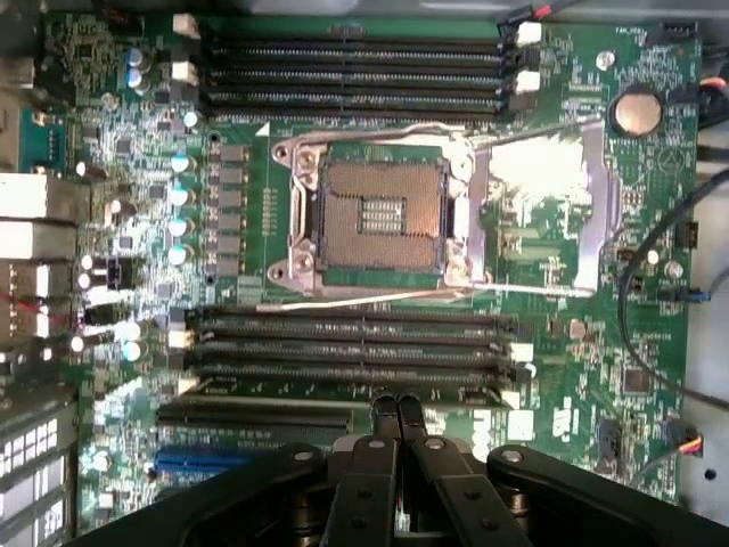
1. Width of the chip socket greater than 5 in?
Nope.
2. What's the camera's distance to the chip socket (inches)? No need to be exact. Reply in plain English.
The camera's distance to the chip socket comes out to 8 in.
3. What depth would a depth sensor at the camera report for the motherboard (inches)? No need to be exact. Reply in plain English.
Along the camera's viewing axis, the motherboard is 8 in out.
